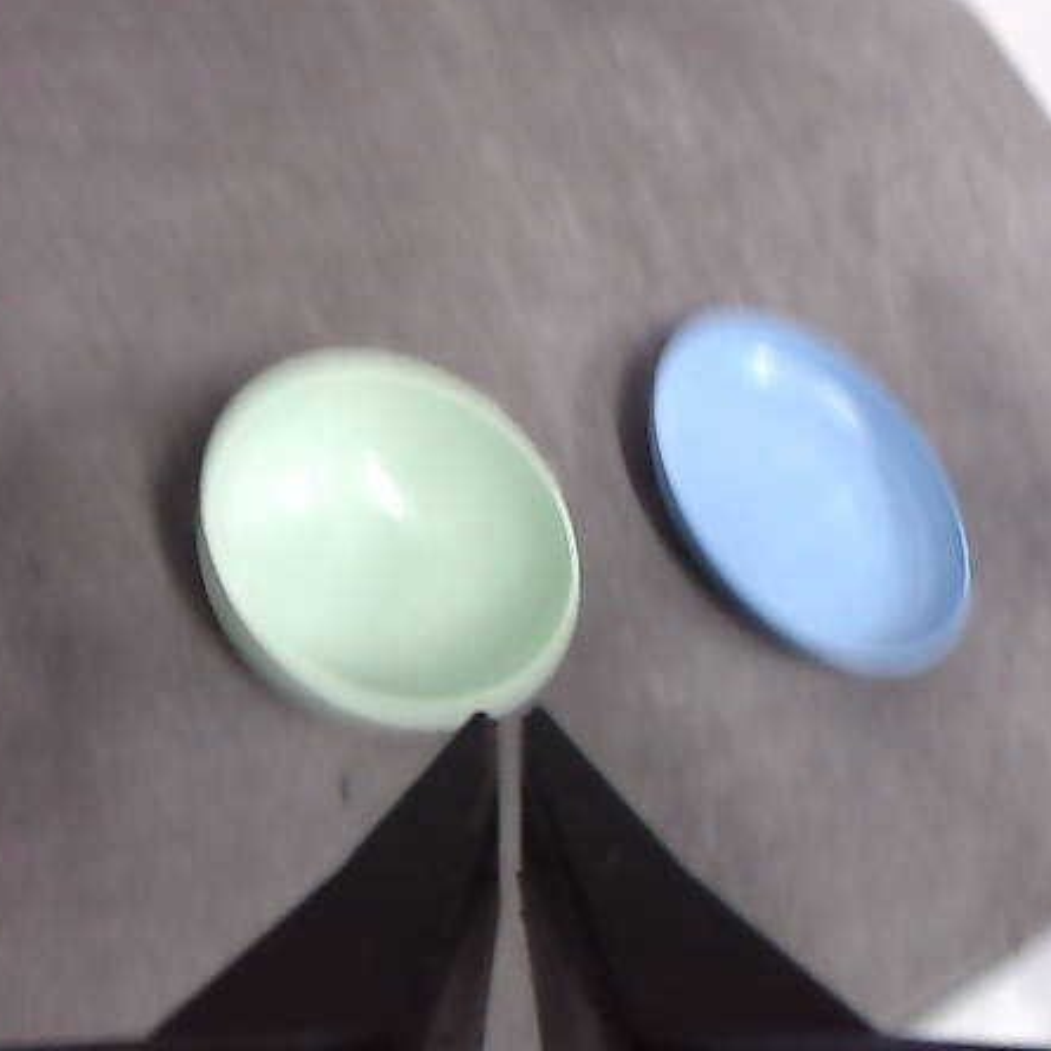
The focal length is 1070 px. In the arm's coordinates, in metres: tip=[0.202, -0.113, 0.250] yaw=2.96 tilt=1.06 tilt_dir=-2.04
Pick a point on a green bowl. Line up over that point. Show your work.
Green bowl: pixel (388, 532)
Going straight down, the gripper lands: below the image
Gap right in the image ≈ 0.057 m
Gap up in the image ≈ 0.177 m
Image right, in the arm's axes = (cos(yaw), sin(yaw)) = (cos(2.96), sin(2.96)) = (-0.984, 0.181)
Image up, in the arm's axes = (-sin(yaw), cos(yaw)) = (-0.181, -0.984)
Move = gap right × image right + gap up × image up = 0.057 × (-0.984, 0.181) + 0.177 × (-0.181, -0.984) = (-0.088, -0.164) m
Goal = tip + move = (0.202, -0.113) + (-0.088, -0.164) = (0.114, -0.277) m
Length of the move = √((-0.088)² + (-0.164)²) = 0.186 m
Already lined up (within 0.02 m)? 0.186 ≥ 0.02, so no
